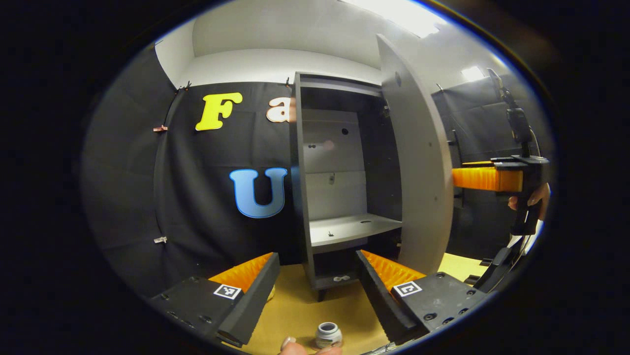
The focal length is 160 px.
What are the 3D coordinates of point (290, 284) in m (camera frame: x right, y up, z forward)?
(-0.113, -0.569, 0.599)

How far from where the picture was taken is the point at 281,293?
51.7cm

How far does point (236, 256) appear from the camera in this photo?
0.731m

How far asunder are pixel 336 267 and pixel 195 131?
109.6 centimetres

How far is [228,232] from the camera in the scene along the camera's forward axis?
73.2 cm

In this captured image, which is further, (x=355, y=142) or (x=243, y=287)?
(x=355, y=142)

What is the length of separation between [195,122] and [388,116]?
1.045 m

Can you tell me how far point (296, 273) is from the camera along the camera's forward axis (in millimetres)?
710

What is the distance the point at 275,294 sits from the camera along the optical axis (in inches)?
19.68

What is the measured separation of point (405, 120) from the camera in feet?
1.460

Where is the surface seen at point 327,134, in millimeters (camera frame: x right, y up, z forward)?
(66, 261, 763)

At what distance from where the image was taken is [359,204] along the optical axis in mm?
780

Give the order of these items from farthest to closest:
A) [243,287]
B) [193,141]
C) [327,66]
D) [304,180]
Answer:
[327,66] → [193,141] → [304,180] → [243,287]

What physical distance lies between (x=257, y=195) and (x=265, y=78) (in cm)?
96.8

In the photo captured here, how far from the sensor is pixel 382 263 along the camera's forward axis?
110 millimetres

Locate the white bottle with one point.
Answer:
[328, 335]

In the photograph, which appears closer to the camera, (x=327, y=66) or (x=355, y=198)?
(x=355, y=198)

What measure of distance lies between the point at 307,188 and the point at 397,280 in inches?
25.87
